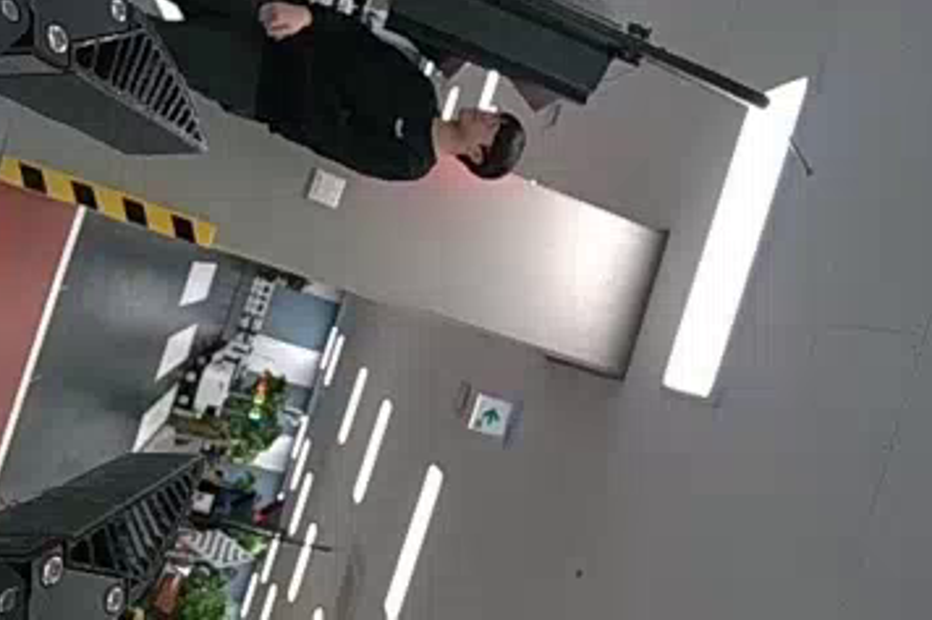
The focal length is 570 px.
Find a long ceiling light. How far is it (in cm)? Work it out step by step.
Location: (736, 241)
Endpoints: (685, 390), (782, 84)
Size in pixels = sqrt((782 - 685)^2 + (390 - 84)^2) = 321 px
Real size ≈ 122.7 cm
Distance = focal length * real size / size in pixels = 570 * 122.7 / 321 = 217.9 cm
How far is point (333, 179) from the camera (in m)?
2.277
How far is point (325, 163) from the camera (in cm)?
227.0
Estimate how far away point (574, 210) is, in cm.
248.6
